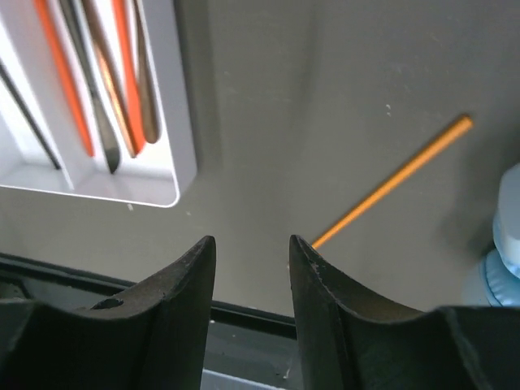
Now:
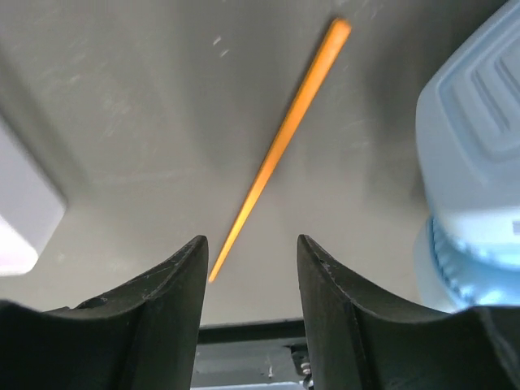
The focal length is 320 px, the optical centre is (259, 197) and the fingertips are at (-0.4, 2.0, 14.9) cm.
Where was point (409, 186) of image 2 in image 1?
[469, 237]
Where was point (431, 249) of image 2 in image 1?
[484, 277]
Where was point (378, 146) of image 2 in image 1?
[457, 201]
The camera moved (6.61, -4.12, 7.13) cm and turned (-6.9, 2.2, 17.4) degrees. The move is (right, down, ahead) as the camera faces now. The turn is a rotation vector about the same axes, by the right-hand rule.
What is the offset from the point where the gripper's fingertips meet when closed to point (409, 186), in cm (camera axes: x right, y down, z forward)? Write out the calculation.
Same point in image 1: (469, 237)
Lens distortion: small
Corrected for the turn = (469, 237) rotated by (6.9, -2.2, -17.4) degrees = (449, 137)
Disparity in y = 137 - 186 = -49 px
Pixels from centre = 137 - 197 = -60 px
Depth = (focal length * move down - pixels from centre * move ahead) / disparity = (320 * (-4.12) - (-60) * 7.13) / (-49) = (-1318.4 - (-427.8)) / (-49) = -890.6 / (-49) = 18.2 cm
Right of the camera = (x - centre x) * depth / focal length = (409 - 259) * 18.2 / 320 = 8.5 cm
Down from the camera = (y - centre y) * depth / focal length = (186 - 197) * 18.2 / 320 = -0.6 cm
From the fingertips = (right, down, depth) - fingertips = (8.5, -0.6, 18.2) - (-0.4, 2.0, 14.9) = (8.9, -2.6, 3.3) cm
Between the fingers? no
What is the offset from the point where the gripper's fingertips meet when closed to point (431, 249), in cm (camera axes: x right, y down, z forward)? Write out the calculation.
Same point in image 1: (484, 277)
Lens distortion: small
Corrected for the turn = (484, 277) rotated by (6.9, -2.2, -17.4) degrees = (472, 170)
Disparity in y = 170 - 249 = -79 px
Pixels from centre = 170 - 197 = -27 px
Depth = (focal length * move down - pixels from centre * move ahead) / disparity = (320 * (-4.12) - (-27) * 7.13) / (-79) = (-1318.4 - (-192.51)) / (-79) = -1125.89 / (-79) = 14.3 cm
Right of the camera = (x - centre x) * depth / focal length = (431 - 259) * 14.3 / 320 = 7.7 cm
Down from the camera = (y - centre y) * depth / focal length = (249 - 197) * 14.3 / 320 = 2.3 cm
From the fingertips = (right, down, depth) - fingertips = (7.7, 2.3, 14.3) - (-0.4, 2.0, 14.9) = (8.1, 0.3, -0.6) cm
Between the fingers? no
